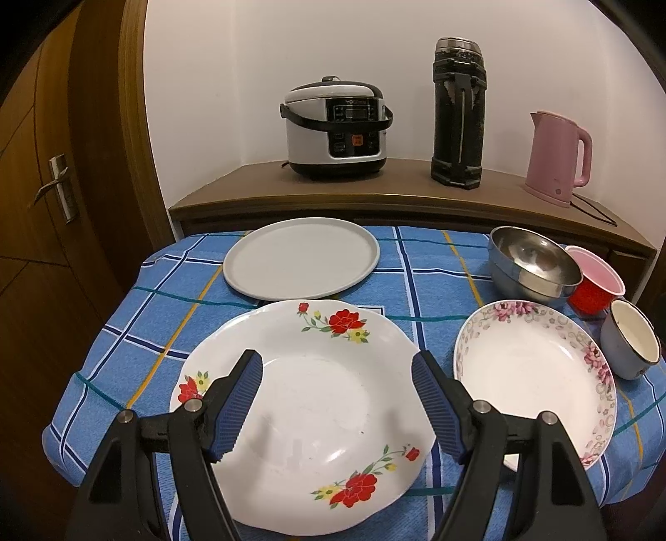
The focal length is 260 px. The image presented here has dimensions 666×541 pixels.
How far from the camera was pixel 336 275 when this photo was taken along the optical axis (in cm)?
29.1

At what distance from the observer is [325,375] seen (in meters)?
0.184

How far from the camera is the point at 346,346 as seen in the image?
195mm

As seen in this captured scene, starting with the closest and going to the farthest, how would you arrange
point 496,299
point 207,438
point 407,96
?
1. point 207,438
2. point 496,299
3. point 407,96

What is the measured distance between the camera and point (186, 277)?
303 millimetres

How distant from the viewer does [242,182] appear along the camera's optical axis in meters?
0.527

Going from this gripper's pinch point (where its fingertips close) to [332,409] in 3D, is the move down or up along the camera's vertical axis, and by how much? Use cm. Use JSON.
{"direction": "down", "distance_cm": 4.9}

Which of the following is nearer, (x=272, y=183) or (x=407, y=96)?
(x=272, y=183)

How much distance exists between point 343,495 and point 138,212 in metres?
0.511

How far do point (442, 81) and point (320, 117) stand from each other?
25.7cm

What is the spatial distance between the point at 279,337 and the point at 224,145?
66.8 centimetres

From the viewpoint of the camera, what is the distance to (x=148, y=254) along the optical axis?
1.348 feet

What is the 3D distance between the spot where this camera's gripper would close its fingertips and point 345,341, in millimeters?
68

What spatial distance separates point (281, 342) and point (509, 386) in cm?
19.1

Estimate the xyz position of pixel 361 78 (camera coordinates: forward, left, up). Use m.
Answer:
(0.556, -0.077, 0.605)

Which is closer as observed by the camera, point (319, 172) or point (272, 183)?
point (319, 172)

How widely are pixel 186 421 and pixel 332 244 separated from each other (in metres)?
0.310

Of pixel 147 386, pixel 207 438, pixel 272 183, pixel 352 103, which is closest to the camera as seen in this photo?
pixel 207 438

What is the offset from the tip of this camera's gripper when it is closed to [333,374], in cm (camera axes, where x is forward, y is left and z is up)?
(5.3, 0.1, -3.1)

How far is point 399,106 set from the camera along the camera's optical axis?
600 millimetres

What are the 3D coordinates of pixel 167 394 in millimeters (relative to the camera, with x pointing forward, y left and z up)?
(166, 140, -90)

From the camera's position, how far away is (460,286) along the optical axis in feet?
0.875

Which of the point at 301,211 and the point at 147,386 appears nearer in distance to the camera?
the point at 147,386

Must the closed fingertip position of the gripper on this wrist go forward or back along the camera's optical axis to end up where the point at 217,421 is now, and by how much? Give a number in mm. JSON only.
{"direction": "back", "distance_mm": 65}

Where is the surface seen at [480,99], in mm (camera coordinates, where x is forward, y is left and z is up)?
(336, -284, 366)

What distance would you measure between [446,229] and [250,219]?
0.346m

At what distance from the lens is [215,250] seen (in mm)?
353
